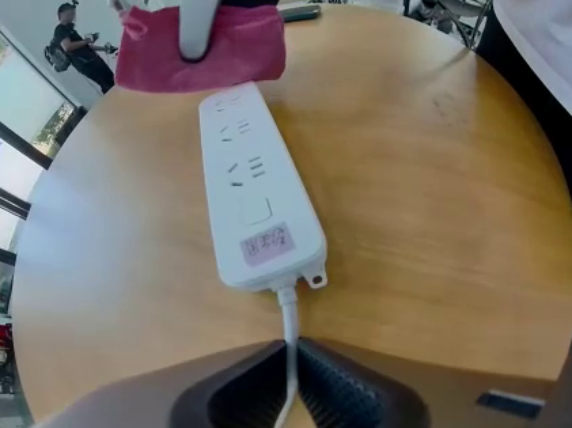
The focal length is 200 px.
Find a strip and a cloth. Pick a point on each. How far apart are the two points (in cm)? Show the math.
Strip: at (250, 189), depth ≈ 11.7 cm
Cloth: at (247, 49), depth ≈ 13.3 cm
Difference across the image ≈ 12.9 cm
Depth difference = 13.3 - 11.7 = 1.6 cm
Straight-line distance = √(difference across the image² + depth difference²) = √(12.9² + 1.6²) = 13.0 cm
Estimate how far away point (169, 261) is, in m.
0.139
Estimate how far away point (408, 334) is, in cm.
9.2
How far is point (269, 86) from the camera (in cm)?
18.9
